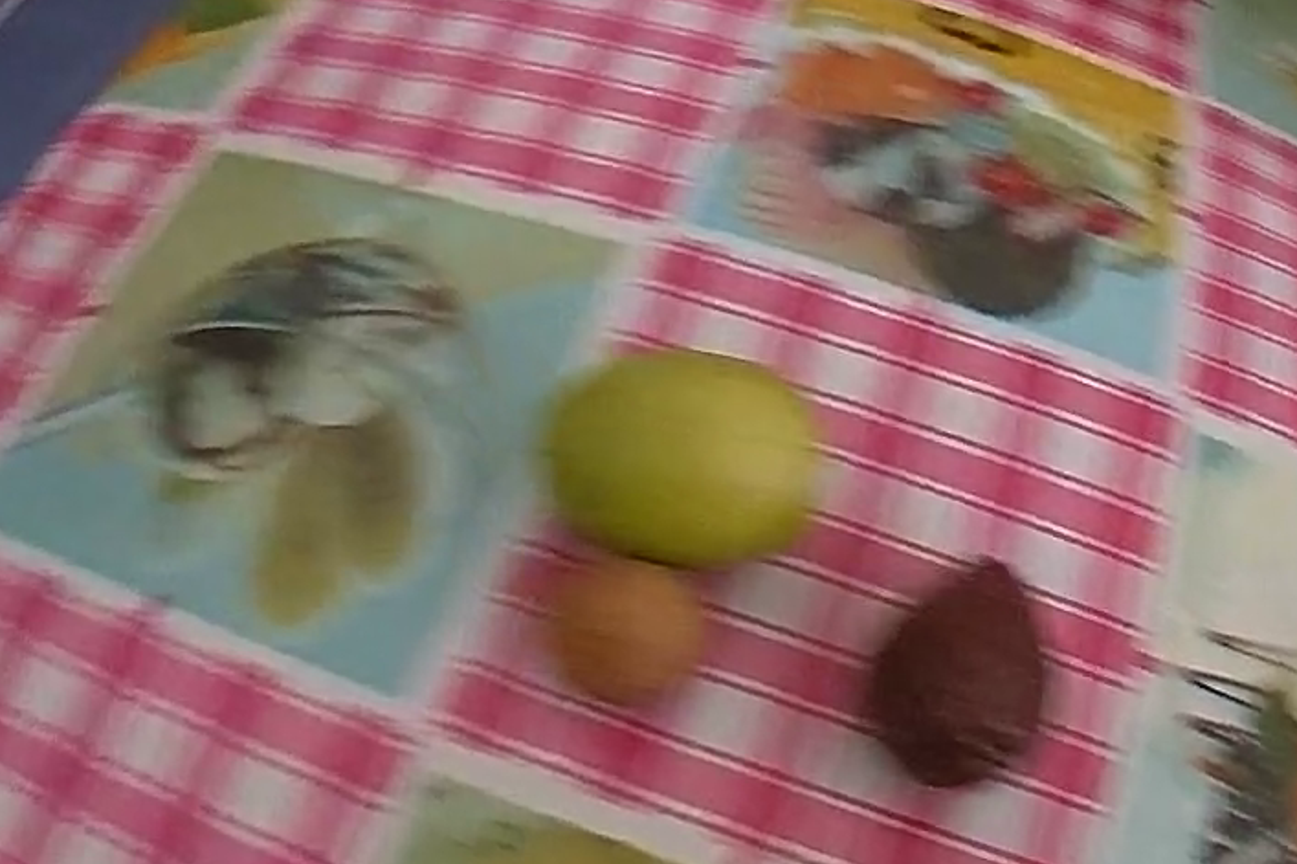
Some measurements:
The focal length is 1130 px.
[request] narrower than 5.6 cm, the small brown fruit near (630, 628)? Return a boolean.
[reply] True
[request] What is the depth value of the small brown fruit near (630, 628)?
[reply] 19.0 cm
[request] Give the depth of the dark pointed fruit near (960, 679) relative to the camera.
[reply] 17.6 cm
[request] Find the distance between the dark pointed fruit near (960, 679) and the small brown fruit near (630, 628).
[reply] 5.6 cm
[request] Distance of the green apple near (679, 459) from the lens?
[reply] 18.7 cm
